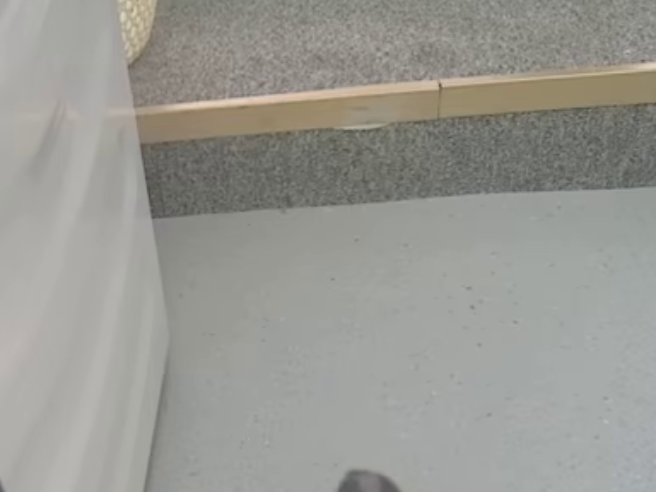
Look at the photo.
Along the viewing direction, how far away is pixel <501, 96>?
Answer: 0.835 metres
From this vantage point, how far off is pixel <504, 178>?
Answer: 0.880 metres
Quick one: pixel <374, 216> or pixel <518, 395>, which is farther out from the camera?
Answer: Pixel <374, 216>
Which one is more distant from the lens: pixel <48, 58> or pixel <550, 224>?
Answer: Pixel <550, 224>
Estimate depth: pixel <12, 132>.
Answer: 0.329 metres
